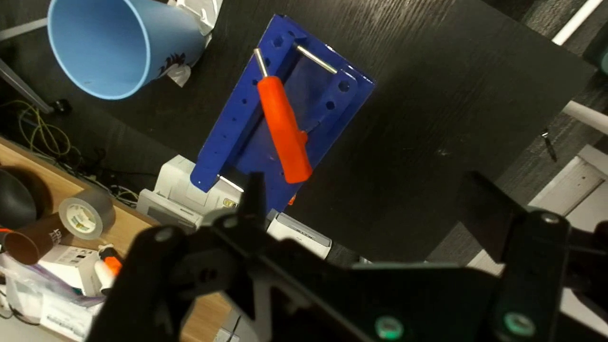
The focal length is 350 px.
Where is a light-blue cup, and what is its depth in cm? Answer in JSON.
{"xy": [100, 47], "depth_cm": 32.6}
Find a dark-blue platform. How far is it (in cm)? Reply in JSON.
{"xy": [233, 123], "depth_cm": 33.9}
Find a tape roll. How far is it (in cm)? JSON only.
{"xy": [84, 216], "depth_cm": 84.4}
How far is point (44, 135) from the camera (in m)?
1.714
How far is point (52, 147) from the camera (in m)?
1.736
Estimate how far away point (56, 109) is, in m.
1.608
